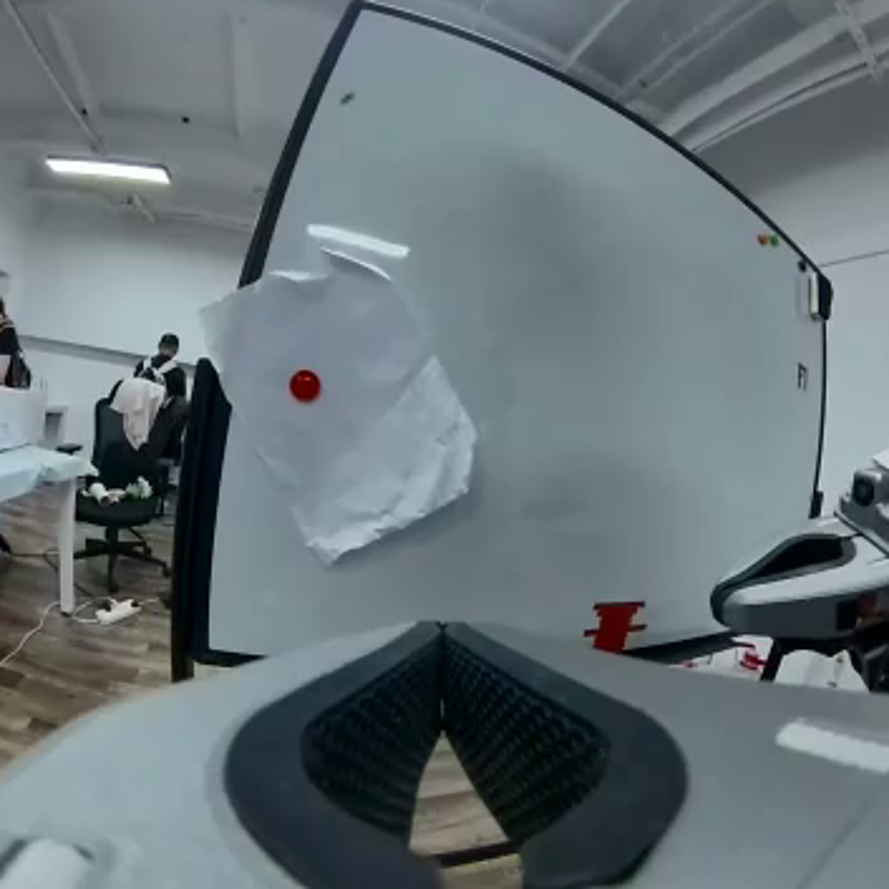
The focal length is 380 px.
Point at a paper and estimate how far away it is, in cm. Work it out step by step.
Pixel: (376, 452)
Endpoints: (254, 446), (428, 350)
Size in pixels = √((428 - 254)² + (446 - 350)²) = 199 px
Real size ≈ 20.9 cm
Distance from the camera = focal length · real size / size in pixels = 380 · 20.9 / 199 = 39.9 cm
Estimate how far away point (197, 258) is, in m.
3.483
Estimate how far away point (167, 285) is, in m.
3.404
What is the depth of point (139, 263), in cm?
328.1
